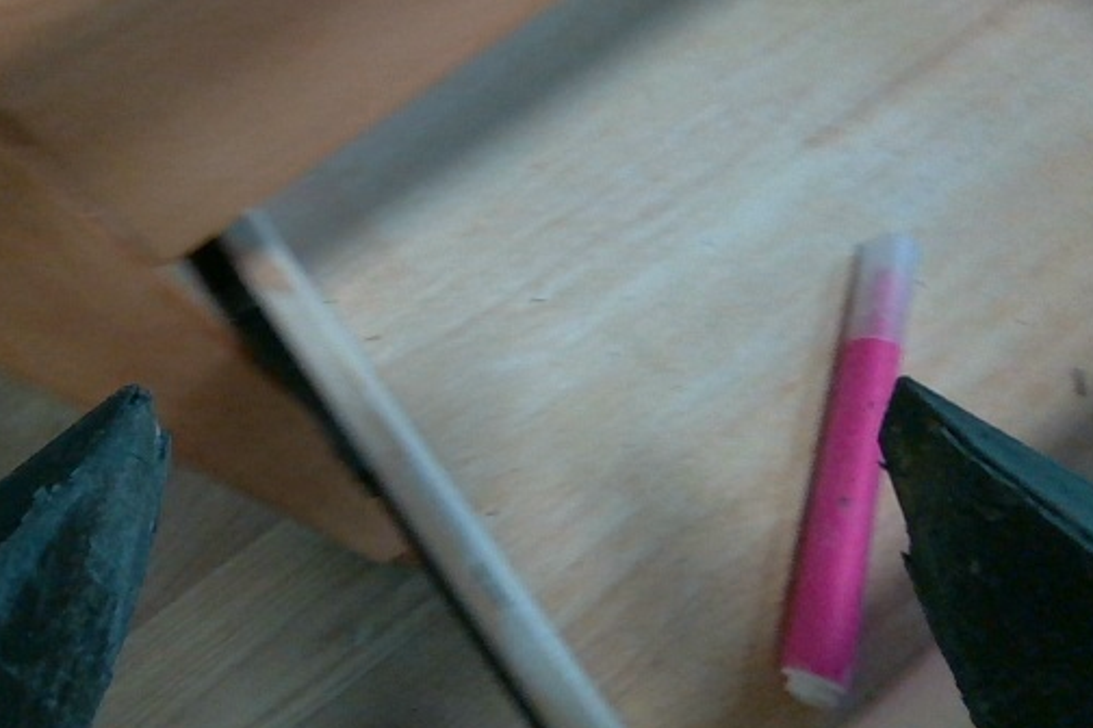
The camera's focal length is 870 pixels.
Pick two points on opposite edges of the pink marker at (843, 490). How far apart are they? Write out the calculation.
True size ≈ 13.4 cm
Edges: (810, 702), (883, 237)
Apparent size = √((883 - 810)² + (702 - 237)²) = 471 px
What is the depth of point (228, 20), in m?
0.142
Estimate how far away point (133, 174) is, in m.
0.156
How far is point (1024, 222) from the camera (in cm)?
26.4
